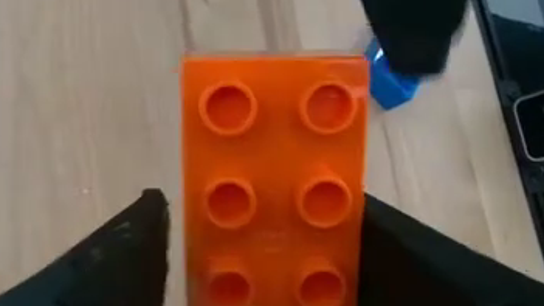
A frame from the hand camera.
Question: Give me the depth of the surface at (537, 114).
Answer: 0.342 m.

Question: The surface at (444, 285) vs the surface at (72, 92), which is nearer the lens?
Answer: The surface at (444, 285).

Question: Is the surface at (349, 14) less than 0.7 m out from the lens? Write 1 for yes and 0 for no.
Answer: 1

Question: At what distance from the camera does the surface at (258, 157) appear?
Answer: 0.085 m.

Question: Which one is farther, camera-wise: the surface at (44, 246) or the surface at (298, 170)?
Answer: The surface at (44, 246).

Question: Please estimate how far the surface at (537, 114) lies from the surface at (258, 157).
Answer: 0.310 m.

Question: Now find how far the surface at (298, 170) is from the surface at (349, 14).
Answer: 0.244 m.

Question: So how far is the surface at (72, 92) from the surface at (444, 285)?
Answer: 0.182 m.

